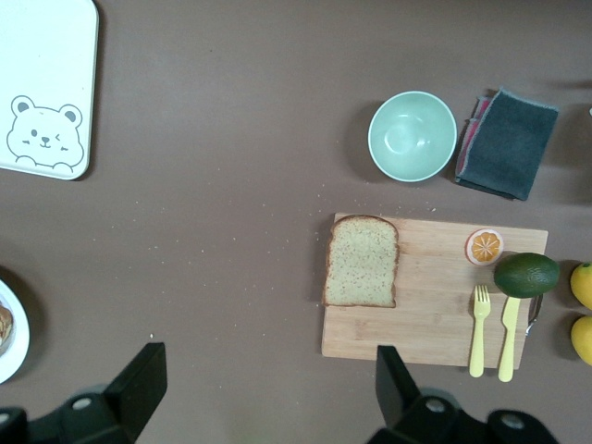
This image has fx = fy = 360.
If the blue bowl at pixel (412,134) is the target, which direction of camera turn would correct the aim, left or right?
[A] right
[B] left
[A]
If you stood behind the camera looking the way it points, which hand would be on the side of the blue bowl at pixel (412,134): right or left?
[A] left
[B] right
[B]
